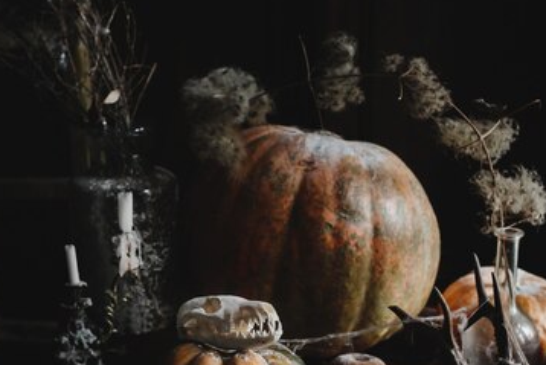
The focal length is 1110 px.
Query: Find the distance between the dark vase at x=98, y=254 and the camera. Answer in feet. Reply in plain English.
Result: In this image, the depth of the dark vase at x=98, y=254 is roughly 5.8 ft.
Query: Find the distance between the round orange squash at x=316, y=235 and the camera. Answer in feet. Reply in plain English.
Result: In this image, the depth of the round orange squash at x=316, y=235 is roughly 5.7 ft.
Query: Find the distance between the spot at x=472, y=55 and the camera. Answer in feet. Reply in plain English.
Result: In this image, the depth of the spot at x=472, y=55 is roughly 7.2 ft.
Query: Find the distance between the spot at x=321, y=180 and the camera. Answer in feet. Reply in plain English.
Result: In this image, the depth of the spot at x=321, y=180 is roughly 5.8 ft.
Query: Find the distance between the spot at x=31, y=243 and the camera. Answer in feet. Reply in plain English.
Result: In this image, the depth of the spot at x=31, y=243 is roughly 8.5 ft.
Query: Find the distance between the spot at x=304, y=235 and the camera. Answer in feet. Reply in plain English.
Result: In this image, the depth of the spot at x=304, y=235 is roughly 5.7 ft.
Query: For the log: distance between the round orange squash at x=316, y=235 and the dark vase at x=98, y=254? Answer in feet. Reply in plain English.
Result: The estimated distance from the dark vase at x=98, y=254 to the round orange squash at x=316, y=235 is 1.2 ft.
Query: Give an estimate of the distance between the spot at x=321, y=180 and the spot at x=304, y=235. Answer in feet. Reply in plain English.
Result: The real-world distance between the spot at x=321, y=180 and the spot at x=304, y=235 is approximately 0.3 ft.
